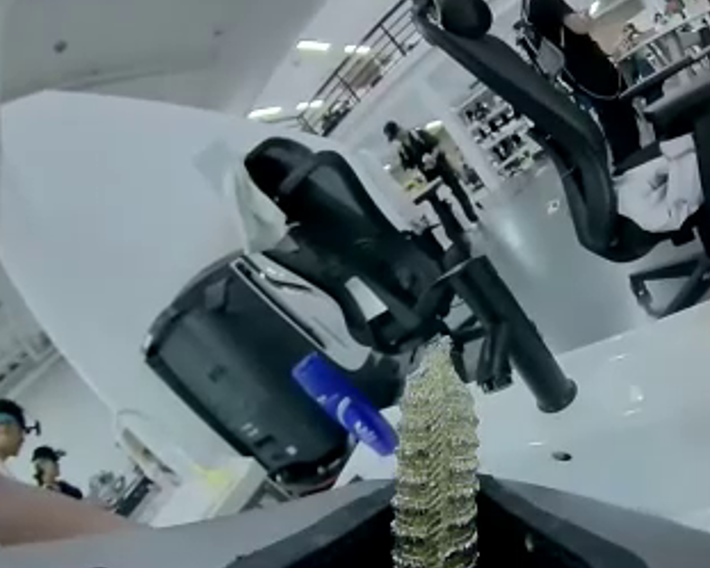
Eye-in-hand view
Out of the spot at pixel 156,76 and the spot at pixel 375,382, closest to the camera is the spot at pixel 375,382.
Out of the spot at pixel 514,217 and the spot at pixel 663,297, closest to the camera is the spot at pixel 663,297.
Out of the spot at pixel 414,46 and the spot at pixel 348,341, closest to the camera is the spot at pixel 348,341.
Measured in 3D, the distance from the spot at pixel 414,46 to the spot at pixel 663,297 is 5.6 metres.
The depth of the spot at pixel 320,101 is 6.1 metres.
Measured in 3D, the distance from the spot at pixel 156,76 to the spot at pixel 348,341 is 5.6 metres.
